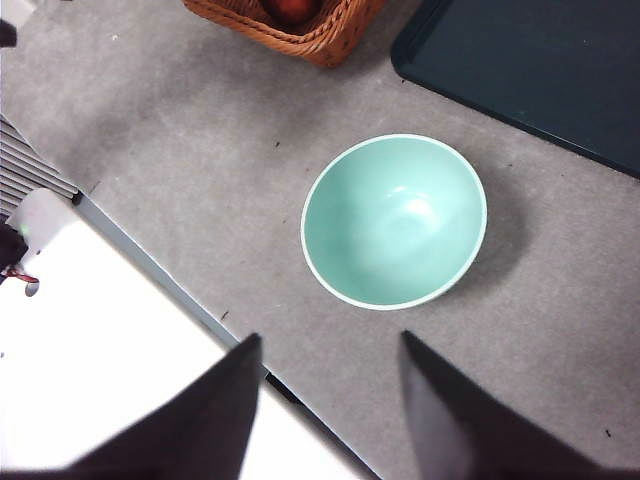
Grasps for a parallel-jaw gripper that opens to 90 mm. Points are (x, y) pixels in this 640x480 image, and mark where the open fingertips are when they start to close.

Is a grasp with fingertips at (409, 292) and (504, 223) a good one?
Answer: No

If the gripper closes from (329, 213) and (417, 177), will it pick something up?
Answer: No

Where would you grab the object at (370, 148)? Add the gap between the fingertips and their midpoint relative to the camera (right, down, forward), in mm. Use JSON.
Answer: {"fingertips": [[400, 245], [403, 345]], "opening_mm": 67, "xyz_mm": [48, 36, 297]}

